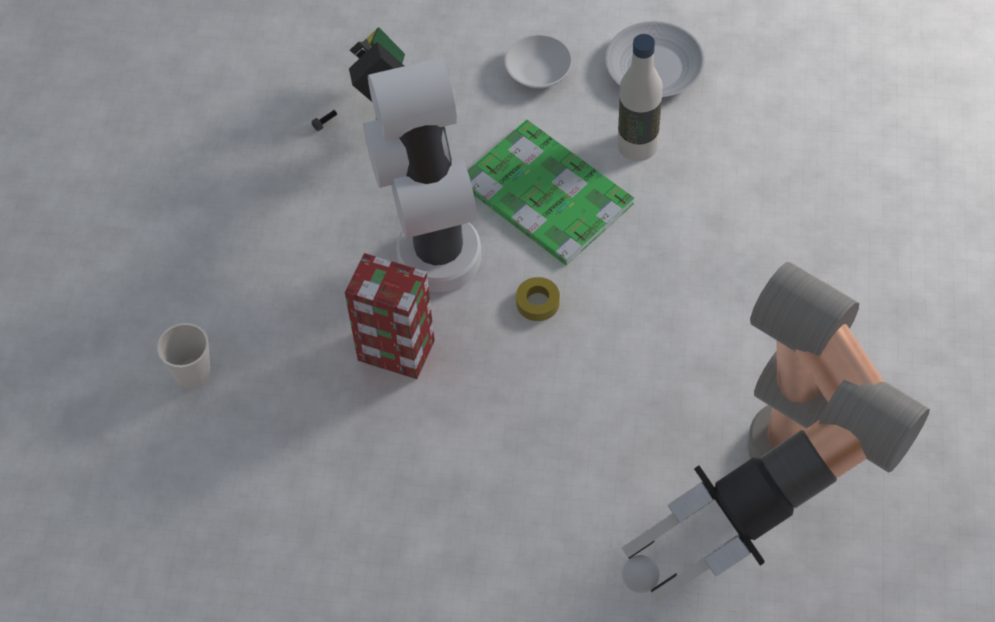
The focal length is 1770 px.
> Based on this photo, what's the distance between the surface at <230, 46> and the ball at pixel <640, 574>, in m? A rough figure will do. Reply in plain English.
The surface at <230, 46> and the ball at pixel <640, 574> are 1.2 metres apart.
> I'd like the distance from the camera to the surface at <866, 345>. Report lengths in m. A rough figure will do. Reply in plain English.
Relative to the camera, the surface at <866, 345> sits at a depth of 2.4 metres.
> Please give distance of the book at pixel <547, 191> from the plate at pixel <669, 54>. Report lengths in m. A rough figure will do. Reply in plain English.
The book at pixel <547, 191> and the plate at pixel <669, 54> sit about 0.3 metres from each other.
